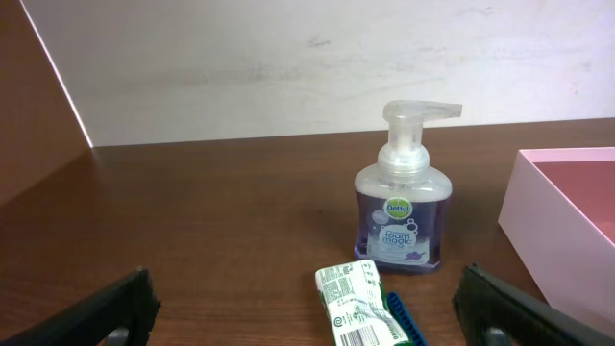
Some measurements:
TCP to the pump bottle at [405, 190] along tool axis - 153 mm.
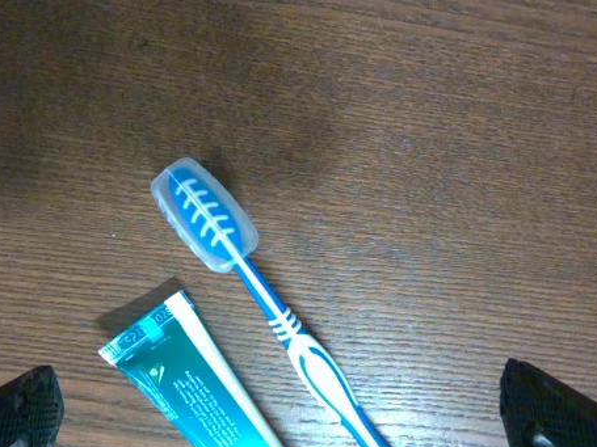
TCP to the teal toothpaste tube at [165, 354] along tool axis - 43 mm.
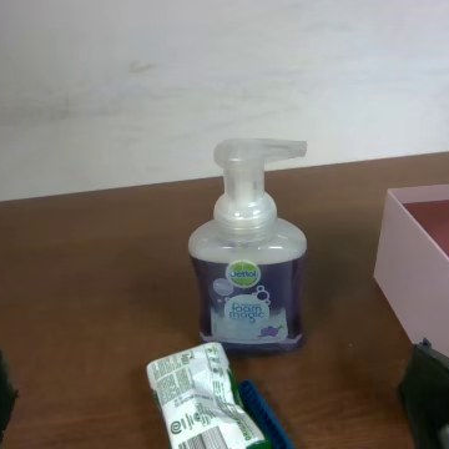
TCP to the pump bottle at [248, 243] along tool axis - 162 mm.
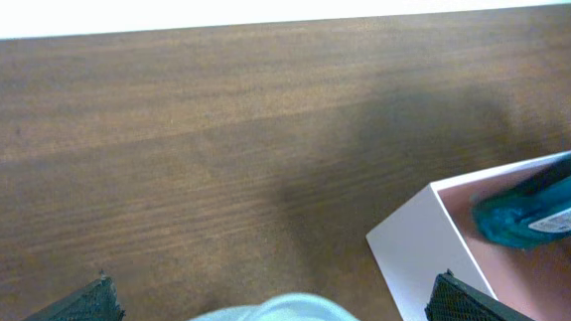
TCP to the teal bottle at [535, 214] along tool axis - 144 mm.
